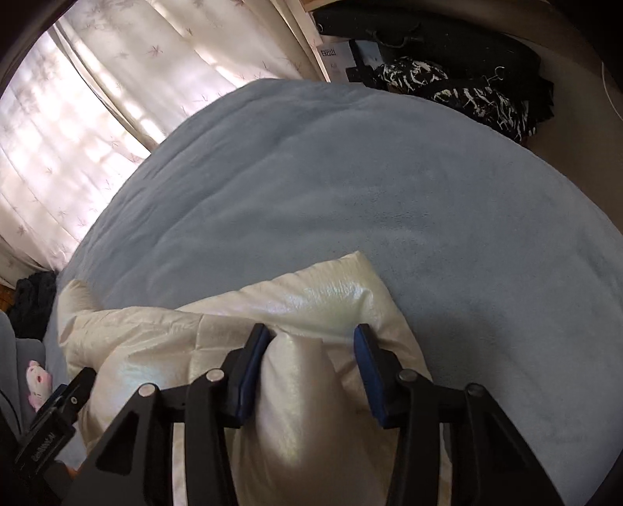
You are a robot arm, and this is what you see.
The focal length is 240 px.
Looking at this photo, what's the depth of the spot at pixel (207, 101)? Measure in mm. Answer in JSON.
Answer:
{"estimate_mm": 788}
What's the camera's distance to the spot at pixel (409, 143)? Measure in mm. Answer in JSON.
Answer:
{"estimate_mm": 237}
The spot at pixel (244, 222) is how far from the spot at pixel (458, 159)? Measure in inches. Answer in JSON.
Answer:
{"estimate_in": 10.0}
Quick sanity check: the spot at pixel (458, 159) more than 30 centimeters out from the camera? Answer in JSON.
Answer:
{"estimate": false}
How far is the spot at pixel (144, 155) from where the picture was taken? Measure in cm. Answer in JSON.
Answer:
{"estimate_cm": 82.5}
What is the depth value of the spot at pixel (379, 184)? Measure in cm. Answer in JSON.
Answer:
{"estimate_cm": 22.0}
